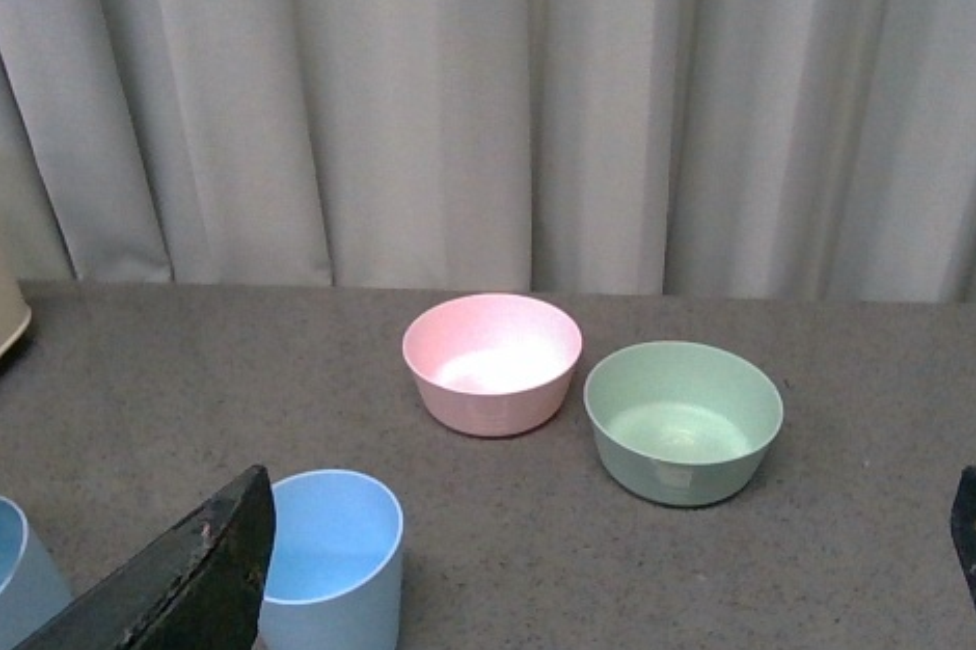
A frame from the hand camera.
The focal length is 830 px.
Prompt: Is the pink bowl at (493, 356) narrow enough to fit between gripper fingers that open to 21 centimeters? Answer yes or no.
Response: yes

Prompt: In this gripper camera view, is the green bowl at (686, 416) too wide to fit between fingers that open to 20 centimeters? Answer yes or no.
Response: no

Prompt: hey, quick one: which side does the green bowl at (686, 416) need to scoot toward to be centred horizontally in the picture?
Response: left

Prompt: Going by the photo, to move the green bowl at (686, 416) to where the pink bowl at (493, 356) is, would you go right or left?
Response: left

